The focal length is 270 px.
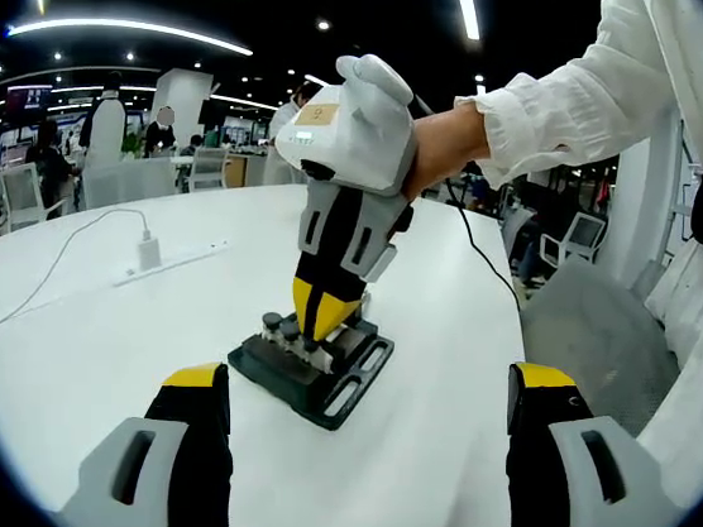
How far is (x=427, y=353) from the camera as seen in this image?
0.322 m

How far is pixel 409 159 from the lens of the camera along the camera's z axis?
0.158 metres

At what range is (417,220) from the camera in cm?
113.1

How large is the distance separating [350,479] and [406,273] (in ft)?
1.447

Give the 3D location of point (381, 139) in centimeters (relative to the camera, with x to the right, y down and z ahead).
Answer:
(1.6, -6.8, 13.5)

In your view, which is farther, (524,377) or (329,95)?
(329,95)

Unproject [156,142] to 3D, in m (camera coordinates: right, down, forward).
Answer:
(-2.886, -1.723, 2.825)

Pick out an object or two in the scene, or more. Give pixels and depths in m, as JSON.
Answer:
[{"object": "white sleeve", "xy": [556, 100], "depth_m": 0.141}, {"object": "vise", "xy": [348, 383], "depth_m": 0.257}]

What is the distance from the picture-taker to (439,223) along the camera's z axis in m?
1.173

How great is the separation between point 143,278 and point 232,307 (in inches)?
7.17

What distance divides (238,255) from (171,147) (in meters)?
4.068

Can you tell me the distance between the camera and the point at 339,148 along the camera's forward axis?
0.127 meters

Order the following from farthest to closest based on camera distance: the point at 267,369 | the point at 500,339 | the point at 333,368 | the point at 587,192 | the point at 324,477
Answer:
1. the point at 587,192
2. the point at 500,339
3. the point at 333,368
4. the point at 267,369
5. the point at 324,477

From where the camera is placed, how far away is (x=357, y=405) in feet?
0.765

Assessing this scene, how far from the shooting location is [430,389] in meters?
0.262

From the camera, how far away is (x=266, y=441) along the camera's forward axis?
0.579 ft

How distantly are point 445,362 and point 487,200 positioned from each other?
177.68 inches

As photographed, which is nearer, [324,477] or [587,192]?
[324,477]
